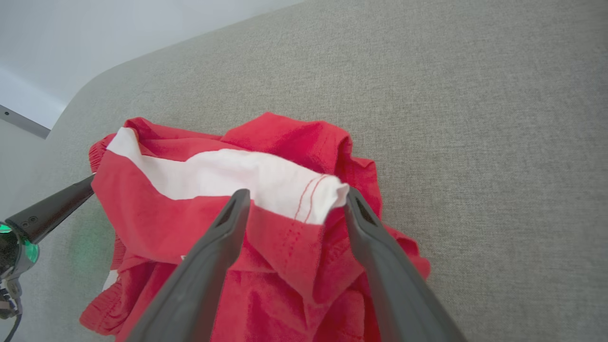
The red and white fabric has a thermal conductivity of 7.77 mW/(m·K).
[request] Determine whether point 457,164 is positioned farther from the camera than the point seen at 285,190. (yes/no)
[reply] Yes.
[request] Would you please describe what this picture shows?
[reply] A crumpled red and white piece of fabric lies on a grey surface, with dark gripper fingers in front of it and another dark tool reaching in from the left.
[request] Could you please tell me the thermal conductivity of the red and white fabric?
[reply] 7.77 mW/(m·K)
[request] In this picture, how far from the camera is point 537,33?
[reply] 16.0 centimeters.
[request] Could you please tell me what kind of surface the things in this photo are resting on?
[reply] A plain grey surface
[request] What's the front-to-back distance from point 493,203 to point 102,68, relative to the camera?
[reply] 53.9 centimeters.
